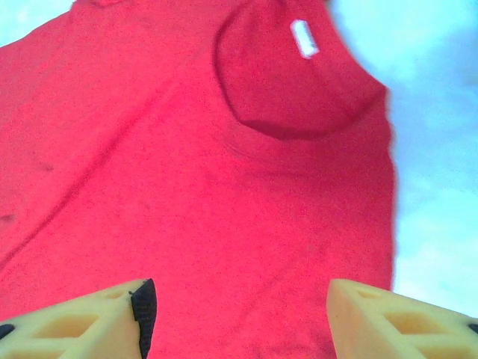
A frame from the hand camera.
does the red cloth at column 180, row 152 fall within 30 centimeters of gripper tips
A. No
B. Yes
B
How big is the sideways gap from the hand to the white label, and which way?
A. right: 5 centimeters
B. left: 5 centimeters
A
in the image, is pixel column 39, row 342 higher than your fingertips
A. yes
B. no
B
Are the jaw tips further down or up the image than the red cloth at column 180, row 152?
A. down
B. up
A
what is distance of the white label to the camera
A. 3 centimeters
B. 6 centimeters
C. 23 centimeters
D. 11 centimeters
C
